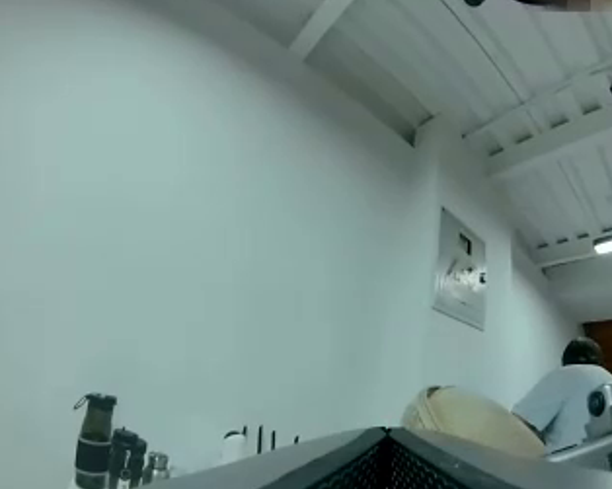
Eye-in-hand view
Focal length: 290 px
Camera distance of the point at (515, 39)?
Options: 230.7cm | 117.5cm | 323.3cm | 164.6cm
117.5cm
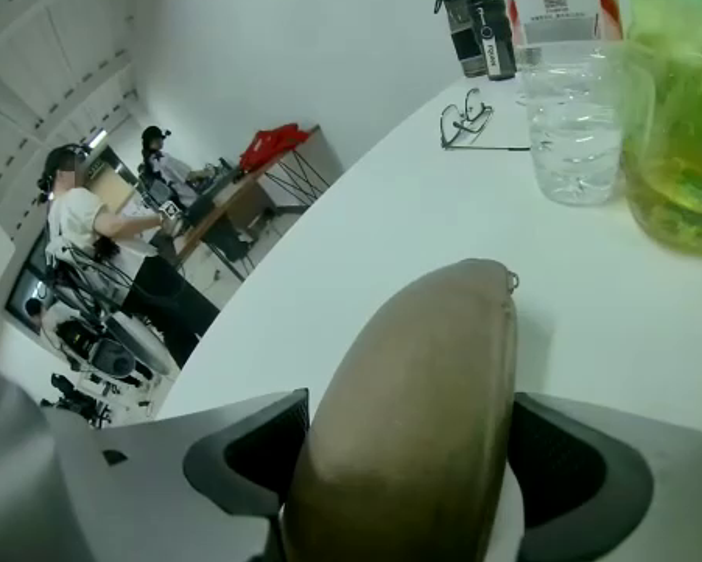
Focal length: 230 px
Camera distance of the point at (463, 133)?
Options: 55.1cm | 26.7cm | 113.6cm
26.7cm
